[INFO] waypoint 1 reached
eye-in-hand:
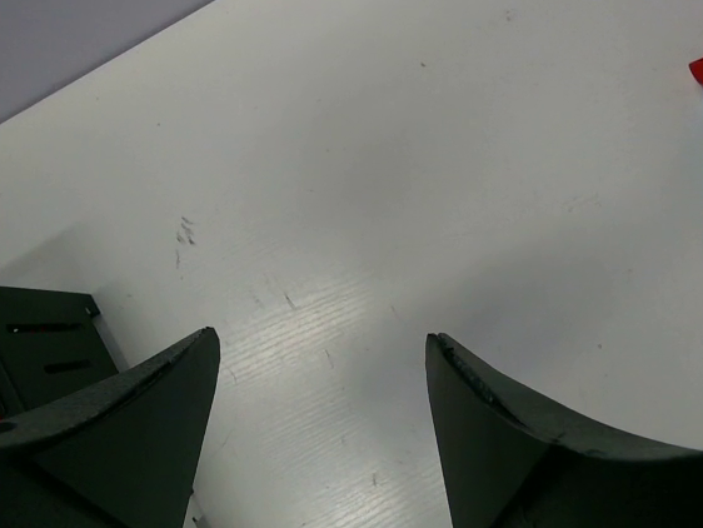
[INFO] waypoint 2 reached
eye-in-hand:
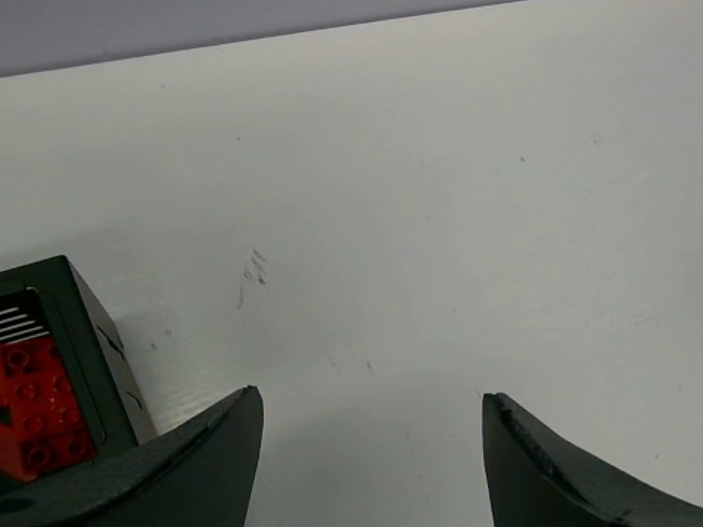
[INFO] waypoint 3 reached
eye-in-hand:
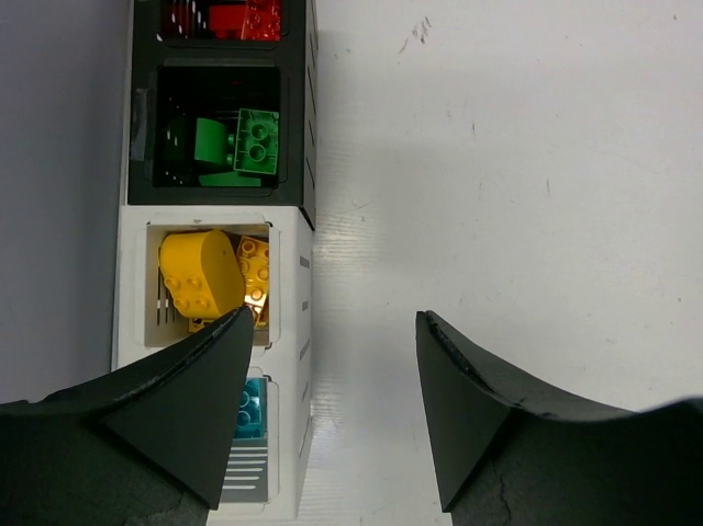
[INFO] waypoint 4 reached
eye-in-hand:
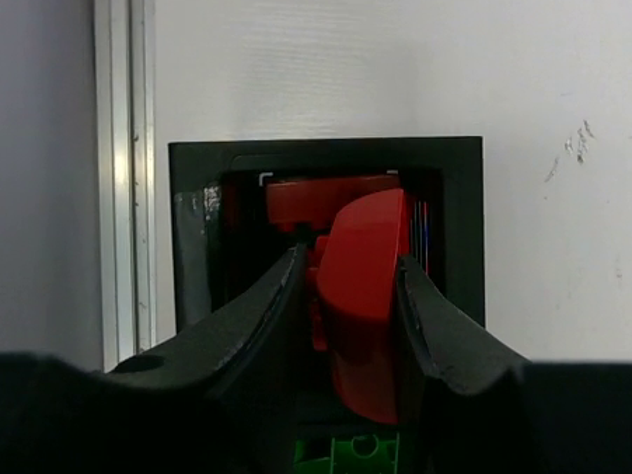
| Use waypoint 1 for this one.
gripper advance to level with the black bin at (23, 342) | 8.2 cm. |
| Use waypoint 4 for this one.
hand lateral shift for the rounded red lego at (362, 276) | Right 0.3 cm. |
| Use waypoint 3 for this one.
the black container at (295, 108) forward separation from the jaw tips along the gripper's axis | 15.9 cm. |
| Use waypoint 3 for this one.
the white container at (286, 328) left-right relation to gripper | Left. |
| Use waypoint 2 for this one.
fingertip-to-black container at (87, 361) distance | 15.0 cm. |
